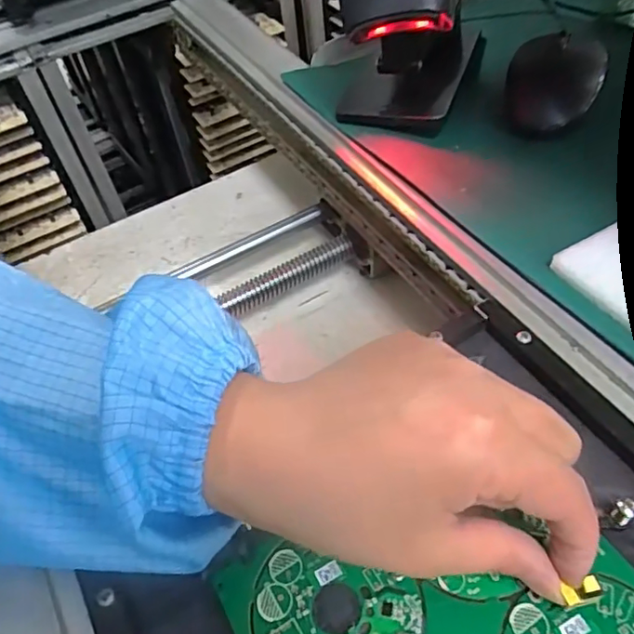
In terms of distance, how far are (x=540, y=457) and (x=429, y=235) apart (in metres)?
0.186

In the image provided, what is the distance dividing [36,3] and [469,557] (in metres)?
0.748

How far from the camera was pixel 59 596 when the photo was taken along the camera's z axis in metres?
0.226

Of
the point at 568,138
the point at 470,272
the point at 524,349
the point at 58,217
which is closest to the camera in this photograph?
the point at 524,349

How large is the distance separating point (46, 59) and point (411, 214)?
50.2cm

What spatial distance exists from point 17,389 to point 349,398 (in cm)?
12.6

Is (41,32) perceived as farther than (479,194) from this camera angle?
Yes

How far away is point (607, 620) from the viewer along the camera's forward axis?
0.214 metres

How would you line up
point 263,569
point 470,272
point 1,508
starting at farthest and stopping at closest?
1. point 470,272
2. point 263,569
3. point 1,508

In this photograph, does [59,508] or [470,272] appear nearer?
[59,508]

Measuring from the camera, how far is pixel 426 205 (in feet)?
1.143

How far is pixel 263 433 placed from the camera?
200 millimetres

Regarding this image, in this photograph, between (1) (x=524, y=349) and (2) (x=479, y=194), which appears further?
(2) (x=479, y=194)

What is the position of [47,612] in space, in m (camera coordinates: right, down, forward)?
(-0.106, 0.117, 0.223)

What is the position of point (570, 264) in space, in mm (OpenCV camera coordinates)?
(135, -28, 300)

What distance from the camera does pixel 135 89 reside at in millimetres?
1287

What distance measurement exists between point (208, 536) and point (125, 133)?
1.433 metres

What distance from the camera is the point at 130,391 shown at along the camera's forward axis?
0.624 ft

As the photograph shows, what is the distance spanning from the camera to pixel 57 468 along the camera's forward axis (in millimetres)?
224

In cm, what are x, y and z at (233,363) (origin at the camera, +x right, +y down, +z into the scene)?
(-3.2, 1.8, 21.9)

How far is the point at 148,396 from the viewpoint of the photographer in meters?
0.192

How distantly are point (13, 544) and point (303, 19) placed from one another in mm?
725

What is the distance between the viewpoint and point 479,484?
0.177 m
